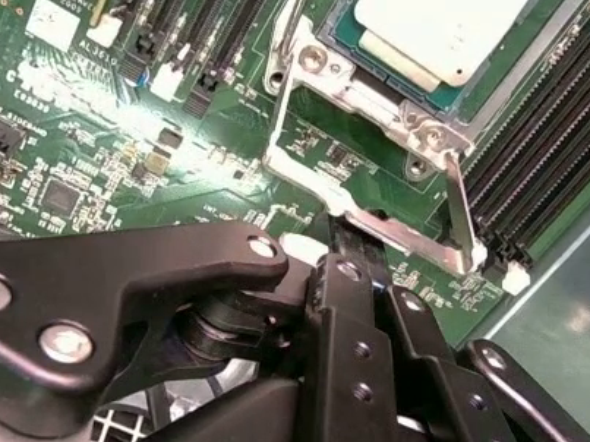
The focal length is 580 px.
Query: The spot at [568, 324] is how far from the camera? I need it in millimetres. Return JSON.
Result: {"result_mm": 193}
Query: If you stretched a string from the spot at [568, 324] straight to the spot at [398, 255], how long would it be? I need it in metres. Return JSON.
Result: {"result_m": 0.063}
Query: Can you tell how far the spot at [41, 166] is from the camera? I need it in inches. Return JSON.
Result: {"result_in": 7.8}
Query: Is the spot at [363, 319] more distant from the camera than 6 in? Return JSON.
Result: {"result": false}
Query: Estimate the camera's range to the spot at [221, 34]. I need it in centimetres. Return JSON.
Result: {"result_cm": 17.9}
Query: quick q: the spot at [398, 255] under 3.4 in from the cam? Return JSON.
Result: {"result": false}
